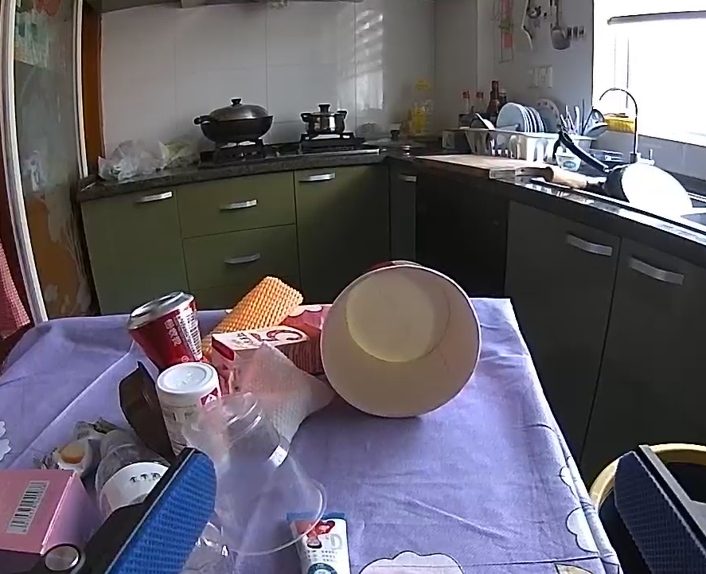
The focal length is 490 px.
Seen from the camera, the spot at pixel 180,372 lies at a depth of thirty-four centimetres.
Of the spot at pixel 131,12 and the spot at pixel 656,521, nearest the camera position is the spot at pixel 656,521.
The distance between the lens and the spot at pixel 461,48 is two hundred fourteen centimetres.
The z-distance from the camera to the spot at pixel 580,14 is one hundred forty-seven centimetres.
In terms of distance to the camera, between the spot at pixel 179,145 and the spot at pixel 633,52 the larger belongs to the spot at pixel 179,145.
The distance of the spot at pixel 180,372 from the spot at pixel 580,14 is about one hundred eighty-three centimetres.
